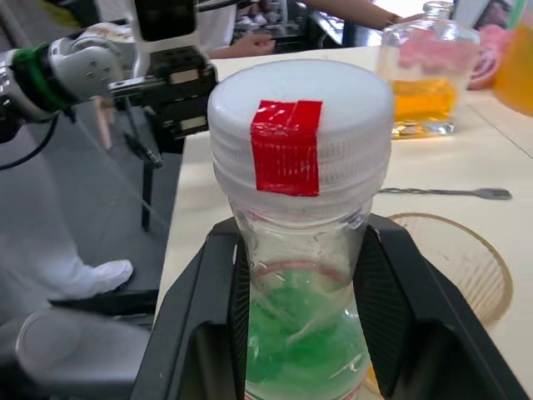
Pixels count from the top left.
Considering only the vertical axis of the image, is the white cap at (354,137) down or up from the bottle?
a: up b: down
b
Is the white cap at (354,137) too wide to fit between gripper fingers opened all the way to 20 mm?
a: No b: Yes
b
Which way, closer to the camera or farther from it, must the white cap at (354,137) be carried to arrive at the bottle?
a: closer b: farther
b
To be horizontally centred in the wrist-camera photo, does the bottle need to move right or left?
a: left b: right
a
